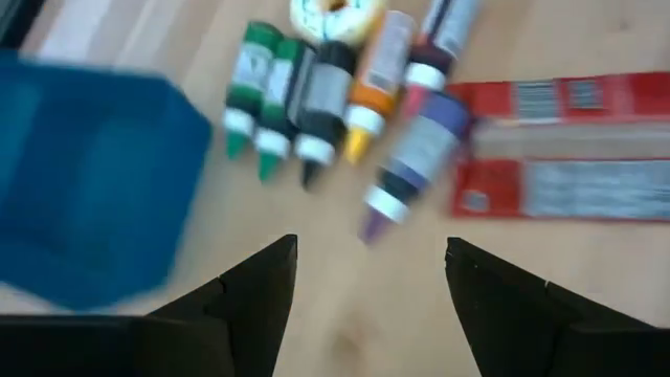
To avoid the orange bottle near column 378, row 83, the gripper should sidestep left.
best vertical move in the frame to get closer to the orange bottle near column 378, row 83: up
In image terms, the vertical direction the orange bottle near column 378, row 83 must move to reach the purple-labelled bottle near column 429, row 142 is down.
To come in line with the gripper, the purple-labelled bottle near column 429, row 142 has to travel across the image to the left.
